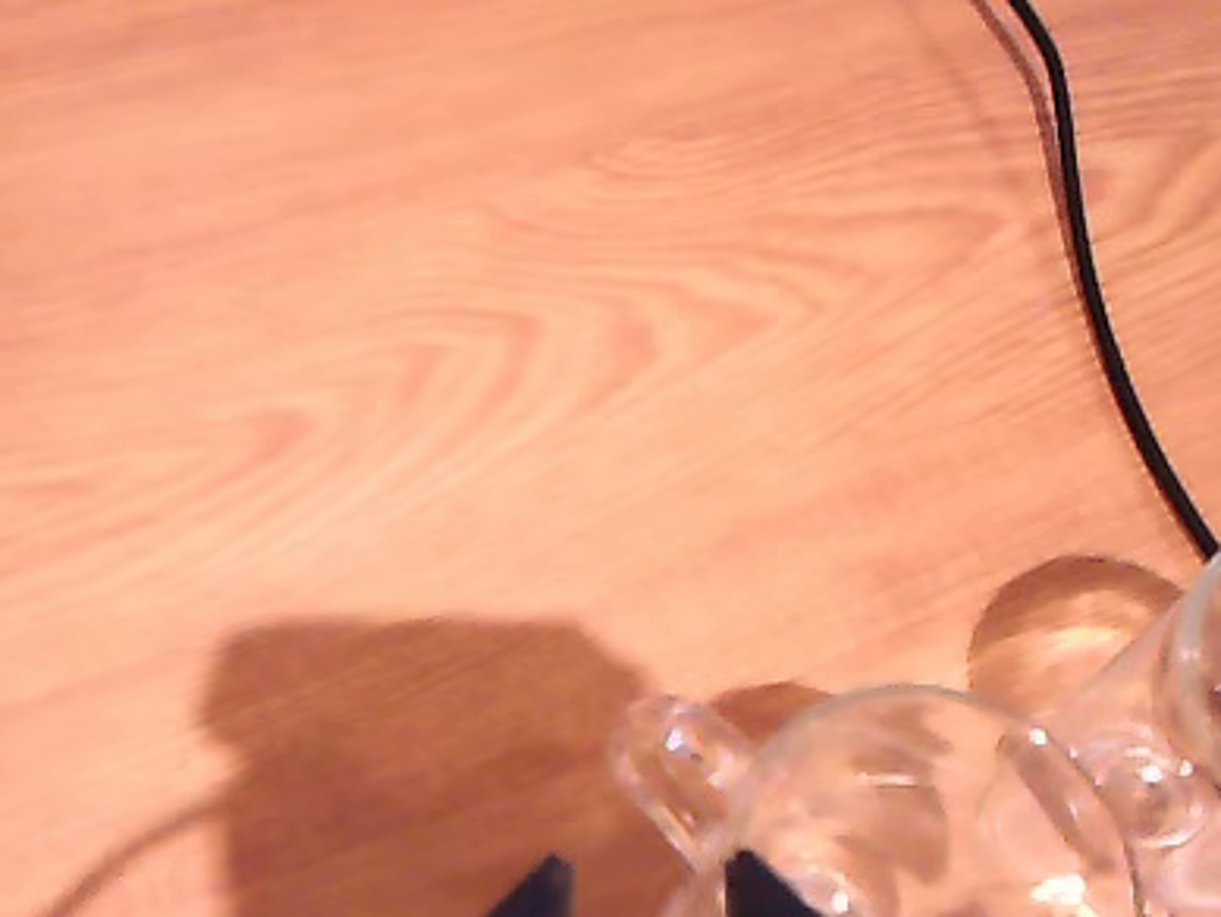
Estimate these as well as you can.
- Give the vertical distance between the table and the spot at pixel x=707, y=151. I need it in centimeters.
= 0.0
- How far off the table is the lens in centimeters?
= 31.4
